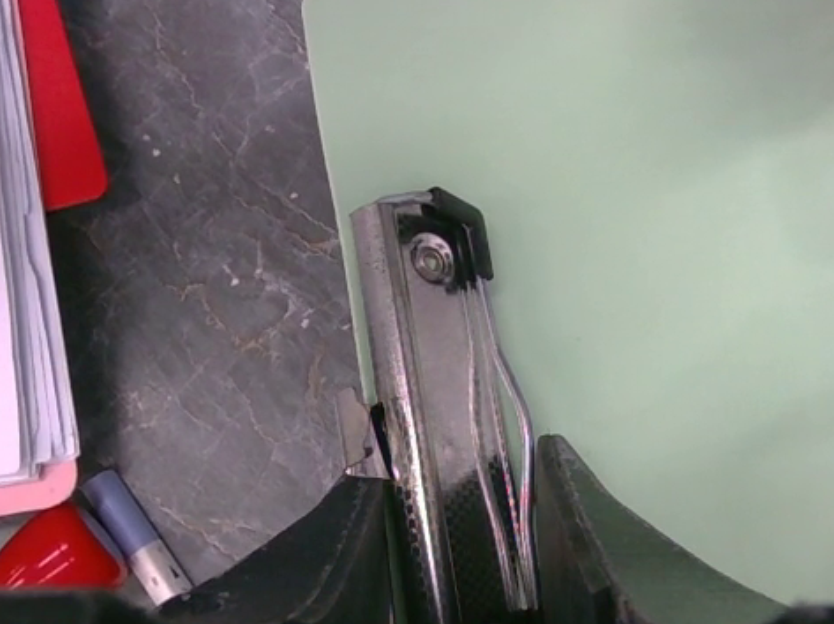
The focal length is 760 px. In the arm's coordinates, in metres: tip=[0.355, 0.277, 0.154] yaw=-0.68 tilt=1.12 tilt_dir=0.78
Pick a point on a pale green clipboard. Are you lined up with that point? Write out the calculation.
Pale green clipboard: pixel (792, 295)
Spot straight below the gripper: (469, 453)
Offset right in the picture ≈ 0.070 m
Offset up in the picture ≈ 0.036 m
Picture right, in the arm's axes = (cos(yaw), sin(yaw)) = (cos(-0.68), sin(-0.68)) = (0.778, -0.629)
Picture up, in the arm's axes = (-sin(yaw), cos(yaw)) = (0.629, 0.778)
Move = offset right * picture right + offset up * picture up = 0.070 * (0.778, -0.629) + 0.036 * (0.629, 0.778) = (0.077, -0.016) m
Target = tip + move = (0.355, 0.277) + (0.077, -0.016) = (0.432, 0.261) m
Length of the move = sqrt(0.077^2 + (-0.016)^2) = 0.079 m
Lined up (within 0.02 m)? 0.079 >= 0.02, so no
